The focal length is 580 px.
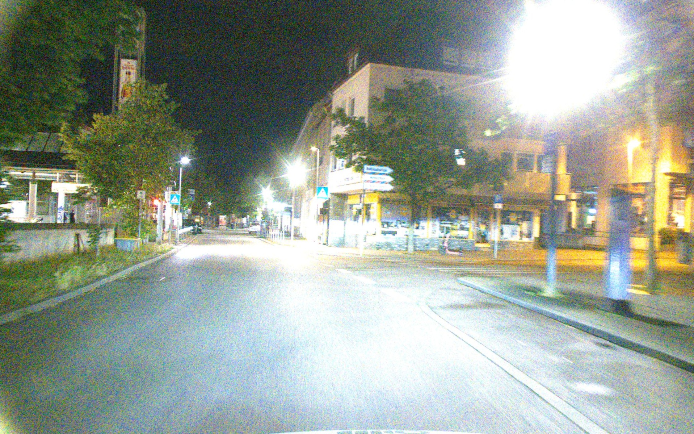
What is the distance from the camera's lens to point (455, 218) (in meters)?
34.4

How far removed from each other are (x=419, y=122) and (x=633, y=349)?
19.5 m

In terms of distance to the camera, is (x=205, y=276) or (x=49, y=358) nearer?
(x=49, y=358)

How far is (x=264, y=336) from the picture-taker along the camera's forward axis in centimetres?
753

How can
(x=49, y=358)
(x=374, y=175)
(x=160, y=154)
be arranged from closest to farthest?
1. (x=49, y=358)
2. (x=160, y=154)
3. (x=374, y=175)

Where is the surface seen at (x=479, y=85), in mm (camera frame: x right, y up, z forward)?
(7578, 7150, 33279)

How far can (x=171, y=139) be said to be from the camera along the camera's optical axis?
2352cm

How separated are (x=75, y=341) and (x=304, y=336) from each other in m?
2.78

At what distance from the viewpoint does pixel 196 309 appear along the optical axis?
9.46 metres

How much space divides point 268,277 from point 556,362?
9.49m

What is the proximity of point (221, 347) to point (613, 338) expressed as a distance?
4951mm

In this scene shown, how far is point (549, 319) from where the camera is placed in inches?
355

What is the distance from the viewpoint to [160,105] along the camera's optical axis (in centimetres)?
2356

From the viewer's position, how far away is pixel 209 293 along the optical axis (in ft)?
37.4

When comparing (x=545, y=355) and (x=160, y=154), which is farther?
(x=160, y=154)

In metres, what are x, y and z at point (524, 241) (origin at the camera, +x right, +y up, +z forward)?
(10.76, -1.43, 35.34)

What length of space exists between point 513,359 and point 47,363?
193 inches

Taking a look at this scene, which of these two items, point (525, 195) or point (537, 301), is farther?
point (525, 195)

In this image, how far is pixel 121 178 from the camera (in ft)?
55.4

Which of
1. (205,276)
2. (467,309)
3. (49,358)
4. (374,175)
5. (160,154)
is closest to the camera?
(49,358)

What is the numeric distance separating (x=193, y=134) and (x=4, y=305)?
17372 mm

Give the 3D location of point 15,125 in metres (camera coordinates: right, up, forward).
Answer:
(-5.58, 1.47, 9.90)

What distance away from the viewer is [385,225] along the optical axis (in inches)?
1306
